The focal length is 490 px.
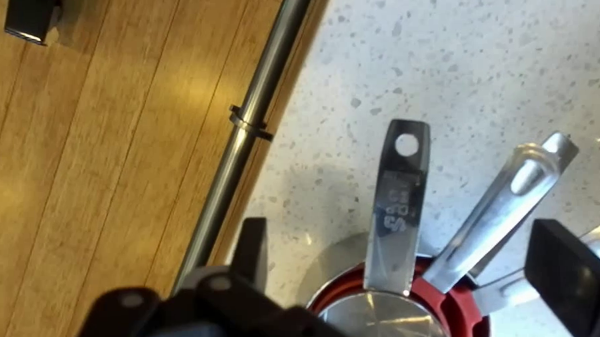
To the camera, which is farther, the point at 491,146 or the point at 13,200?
the point at 13,200

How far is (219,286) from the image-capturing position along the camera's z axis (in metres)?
0.114

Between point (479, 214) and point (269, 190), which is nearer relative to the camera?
point (479, 214)

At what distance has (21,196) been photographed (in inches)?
46.45

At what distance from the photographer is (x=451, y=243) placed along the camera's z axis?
7.66 inches

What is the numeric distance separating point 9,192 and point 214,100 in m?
0.538

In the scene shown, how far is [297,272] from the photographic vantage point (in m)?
0.246

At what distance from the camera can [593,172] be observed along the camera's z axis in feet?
0.802

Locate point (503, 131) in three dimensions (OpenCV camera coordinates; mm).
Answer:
(100, -18, 239)

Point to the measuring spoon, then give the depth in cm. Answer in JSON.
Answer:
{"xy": [401, 216], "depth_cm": 16.7}

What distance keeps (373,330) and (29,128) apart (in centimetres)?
119.6

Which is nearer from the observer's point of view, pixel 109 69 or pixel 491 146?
pixel 491 146

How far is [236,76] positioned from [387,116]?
963mm

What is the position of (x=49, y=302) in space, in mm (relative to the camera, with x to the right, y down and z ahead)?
(-630, 337, 1227)

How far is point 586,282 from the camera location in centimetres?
12.6

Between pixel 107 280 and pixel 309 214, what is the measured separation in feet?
3.703

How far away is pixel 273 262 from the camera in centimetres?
24.5

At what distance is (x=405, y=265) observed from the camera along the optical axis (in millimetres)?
173
